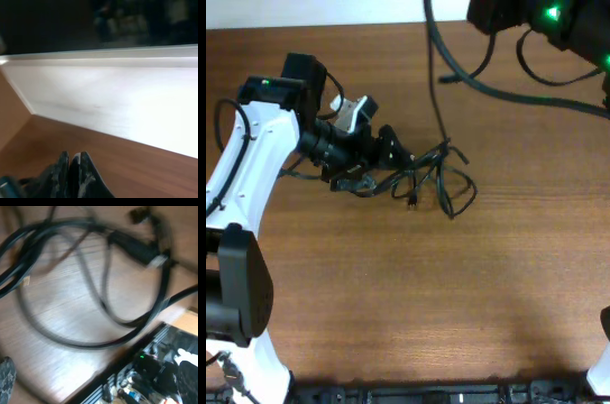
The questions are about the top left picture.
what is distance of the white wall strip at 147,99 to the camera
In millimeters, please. 565 millimeters
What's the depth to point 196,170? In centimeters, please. 61.5 centimeters
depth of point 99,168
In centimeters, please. 69.6 centimeters
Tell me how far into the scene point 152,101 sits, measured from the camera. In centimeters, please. 56.1 centimeters
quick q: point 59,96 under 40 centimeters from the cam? no
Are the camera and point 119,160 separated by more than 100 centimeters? no
